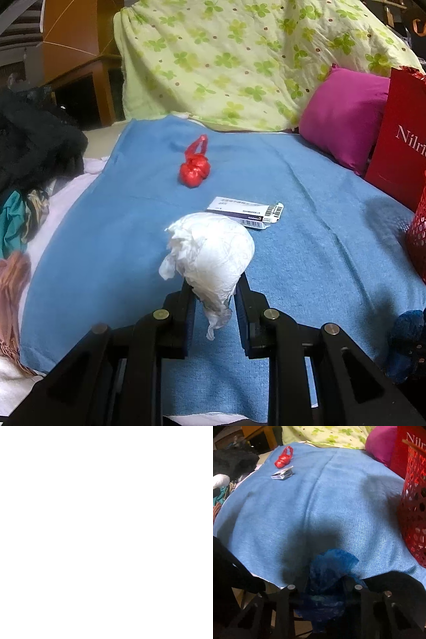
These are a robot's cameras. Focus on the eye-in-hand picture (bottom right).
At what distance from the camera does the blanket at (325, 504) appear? Estimated at 17.2 cm.
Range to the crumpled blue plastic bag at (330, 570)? Depth: 9.3 cm.
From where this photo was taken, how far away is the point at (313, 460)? 33.6 cm, roughly.
